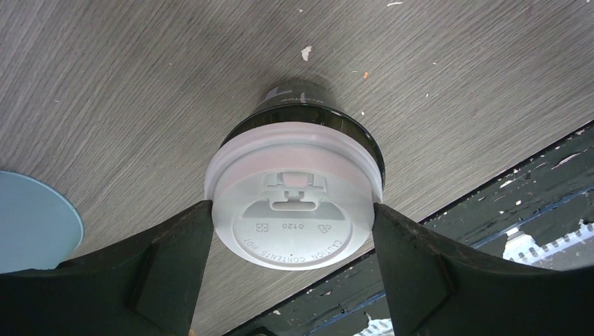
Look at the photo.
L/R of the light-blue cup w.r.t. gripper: Left.
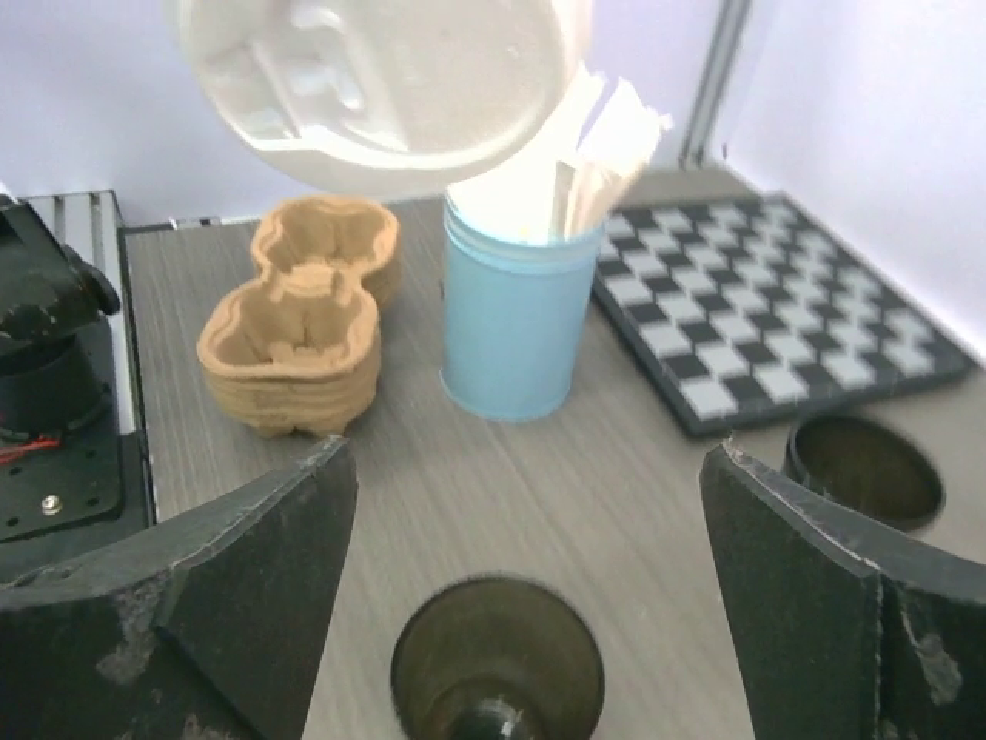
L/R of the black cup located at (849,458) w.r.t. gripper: Right.
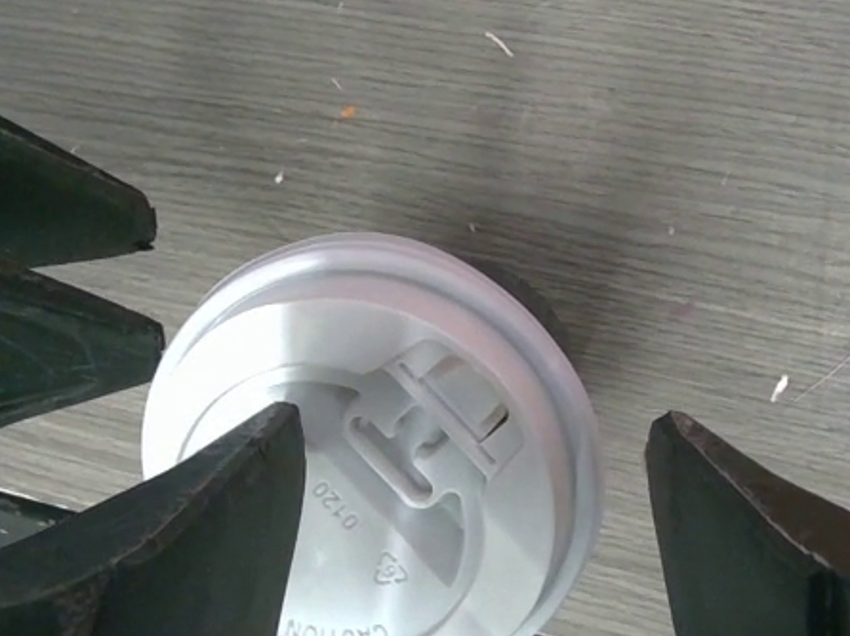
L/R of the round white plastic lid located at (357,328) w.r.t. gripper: Left.
